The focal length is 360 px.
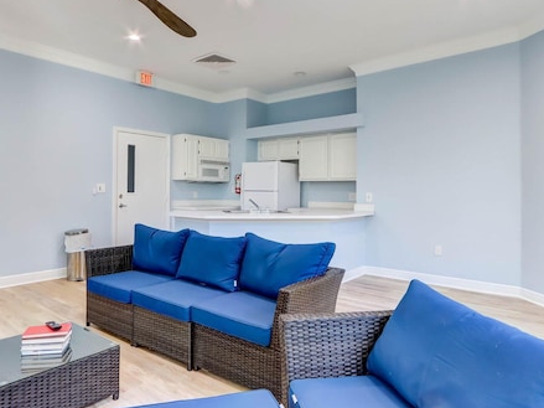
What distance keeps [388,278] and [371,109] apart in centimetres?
229

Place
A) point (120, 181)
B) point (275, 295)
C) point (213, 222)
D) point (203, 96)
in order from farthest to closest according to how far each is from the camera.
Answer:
point (203, 96)
point (120, 181)
point (213, 222)
point (275, 295)

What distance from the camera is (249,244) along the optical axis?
261cm

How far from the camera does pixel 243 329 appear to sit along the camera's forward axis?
6.67 ft

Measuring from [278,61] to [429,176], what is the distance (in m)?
2.50

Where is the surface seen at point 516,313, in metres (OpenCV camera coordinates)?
(2.27, 1.02, 3.70)

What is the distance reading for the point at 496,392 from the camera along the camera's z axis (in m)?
1.03

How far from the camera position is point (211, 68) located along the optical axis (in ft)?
17.1

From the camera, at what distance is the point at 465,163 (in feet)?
14.8

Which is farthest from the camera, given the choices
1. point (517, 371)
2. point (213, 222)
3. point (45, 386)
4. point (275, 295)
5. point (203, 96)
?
point (203, 96)

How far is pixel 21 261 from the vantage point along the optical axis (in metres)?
4.11

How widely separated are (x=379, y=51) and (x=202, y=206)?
3.75m

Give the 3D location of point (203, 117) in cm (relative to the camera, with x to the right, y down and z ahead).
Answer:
(-125, -158, 644)

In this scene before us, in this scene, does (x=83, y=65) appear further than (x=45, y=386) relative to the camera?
Yes

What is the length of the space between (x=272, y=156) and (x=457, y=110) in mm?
2975

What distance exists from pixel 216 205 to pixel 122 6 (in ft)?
13.0

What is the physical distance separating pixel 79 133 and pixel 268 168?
278 centimetres

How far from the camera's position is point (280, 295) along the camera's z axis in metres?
1.93

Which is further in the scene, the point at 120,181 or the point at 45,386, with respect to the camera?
the point at 120,181

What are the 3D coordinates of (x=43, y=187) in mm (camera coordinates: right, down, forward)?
(-2853, -201, 4277)

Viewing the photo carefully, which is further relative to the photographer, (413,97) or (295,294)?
(413,97)

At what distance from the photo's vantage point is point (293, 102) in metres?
6.56

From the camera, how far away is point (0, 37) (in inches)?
149
